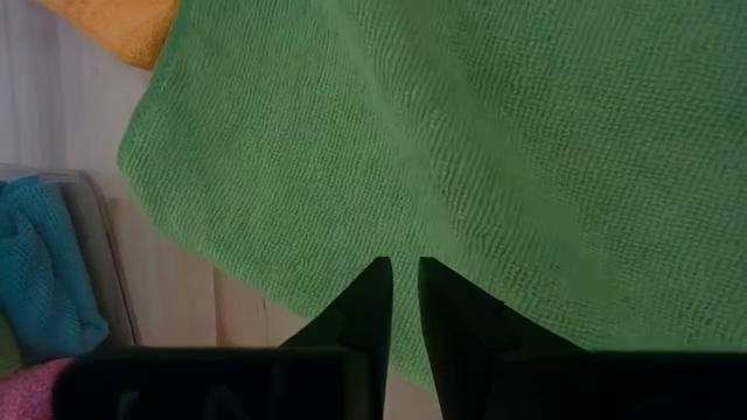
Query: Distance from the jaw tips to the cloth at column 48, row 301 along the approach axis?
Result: 7.2 cm.
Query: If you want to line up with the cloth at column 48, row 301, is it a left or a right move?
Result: Left.
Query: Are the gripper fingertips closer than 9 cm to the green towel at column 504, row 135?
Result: Yes.
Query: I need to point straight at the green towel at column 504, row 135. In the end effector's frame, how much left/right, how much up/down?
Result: Right by 3.4 cm, up by 3.6 cm.
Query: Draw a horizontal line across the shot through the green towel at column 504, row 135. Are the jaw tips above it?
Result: No.
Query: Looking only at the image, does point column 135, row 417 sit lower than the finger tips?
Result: Yes.
